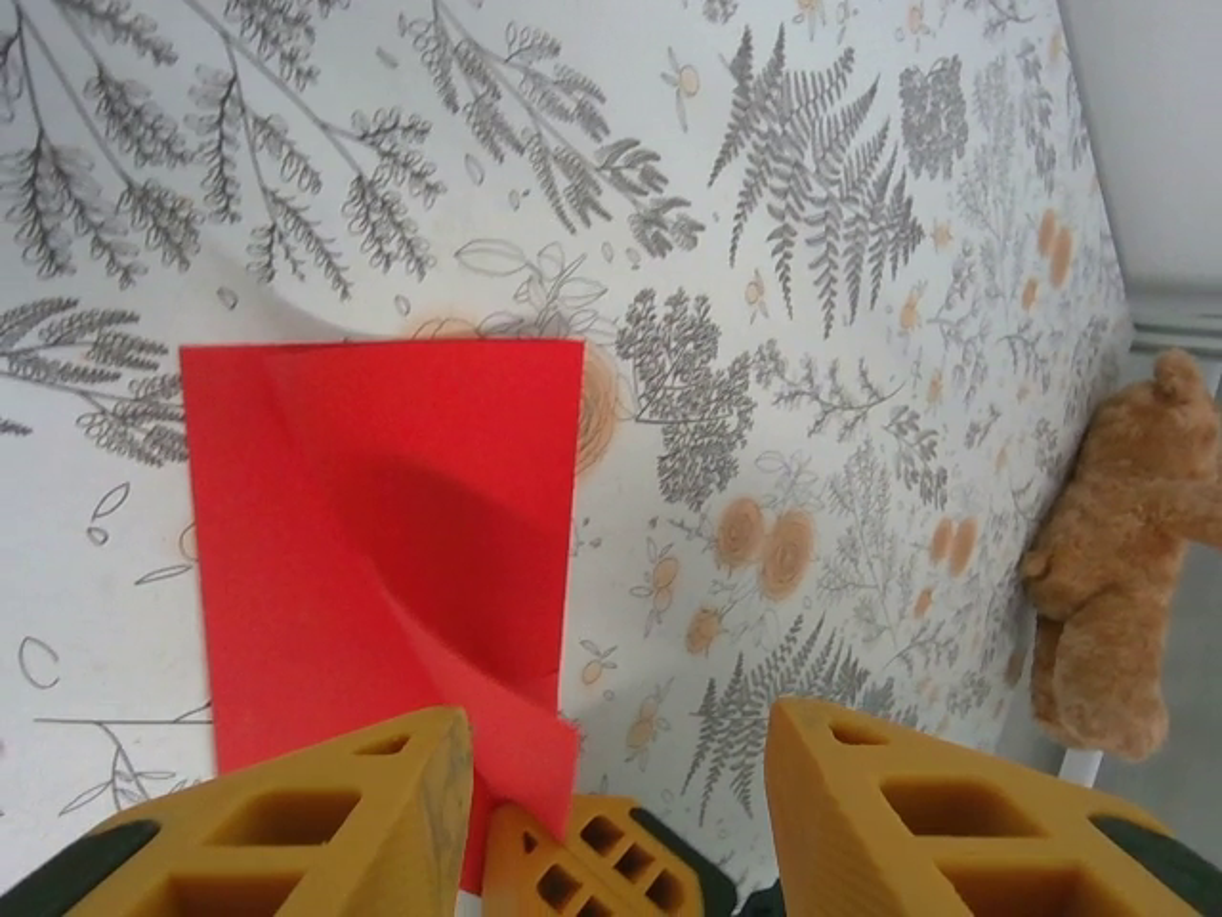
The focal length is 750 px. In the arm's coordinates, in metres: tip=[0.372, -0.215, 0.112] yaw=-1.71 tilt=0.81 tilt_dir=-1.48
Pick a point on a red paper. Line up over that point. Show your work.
Red paper: at (384, 554)
Where the gripper would land: (288, 538)
Gap right in the picture: about 0.022 m
Gap up in the picture: about -0.011 m
Picture right, in the arm's axes = (cos(yaw), sin(yaw)) = (cos(-1.71), sin(-1.71)) = (-0.139, -0.990)
Picture up, in the arm's axes = (-sin(yaw), cos(yaw)) = (0.990, -0.139)
Move = gap right * picture right + gap up * picture up = 0.022 * (-0.139, -0.990) + (-0.011) * (0.990, -0.139) = (-0.014, -0.020) m
Target = tip + move = (0.372, -0.215) + (-0.014, -0.020) = (0.358, -0.235) m
Length of the move = sqrt((-0.014)^2 + (-0.020)^2) = 0.024 m
Already lined up (within 0.02 m)? 0.024 >= 0.02, so no
